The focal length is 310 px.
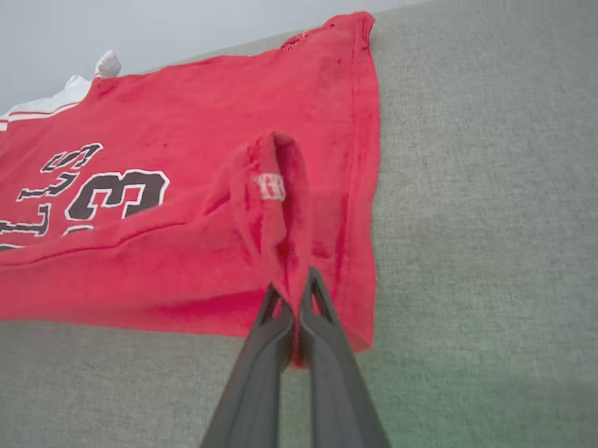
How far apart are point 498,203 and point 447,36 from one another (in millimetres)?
158

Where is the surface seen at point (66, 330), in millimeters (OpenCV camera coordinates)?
(-147, 67, 186)

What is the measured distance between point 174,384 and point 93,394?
0.05 meters

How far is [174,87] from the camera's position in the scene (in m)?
0.27

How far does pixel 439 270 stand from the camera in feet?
0.49

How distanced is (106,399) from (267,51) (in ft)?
0.91

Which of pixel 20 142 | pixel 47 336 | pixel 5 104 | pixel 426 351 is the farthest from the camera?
pixel 5 104

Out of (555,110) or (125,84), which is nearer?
(555,110)

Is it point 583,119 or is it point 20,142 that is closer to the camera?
point 583,119

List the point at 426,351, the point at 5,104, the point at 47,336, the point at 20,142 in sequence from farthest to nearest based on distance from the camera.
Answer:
the point at 5,104 > the point at 20,142 > the point at 47,336 > the point at 426,351

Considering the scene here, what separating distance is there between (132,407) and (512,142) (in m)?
0.25

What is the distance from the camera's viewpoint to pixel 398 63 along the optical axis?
23.4 centimetres

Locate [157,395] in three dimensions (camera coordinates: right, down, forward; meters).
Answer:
(-0.073, 0.089, 0.156)

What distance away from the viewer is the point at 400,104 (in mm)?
210

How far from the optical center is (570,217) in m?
0.15

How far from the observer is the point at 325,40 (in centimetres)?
23.3

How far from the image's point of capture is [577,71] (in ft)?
0.63

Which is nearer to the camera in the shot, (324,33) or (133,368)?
(133,368)

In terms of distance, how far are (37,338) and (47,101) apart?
0.971ft

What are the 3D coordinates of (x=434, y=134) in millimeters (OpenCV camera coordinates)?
(83, -55, 190)

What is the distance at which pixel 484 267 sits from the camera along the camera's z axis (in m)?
0.15

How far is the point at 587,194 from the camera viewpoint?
0.15 m

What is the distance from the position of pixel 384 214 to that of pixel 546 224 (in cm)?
7.6
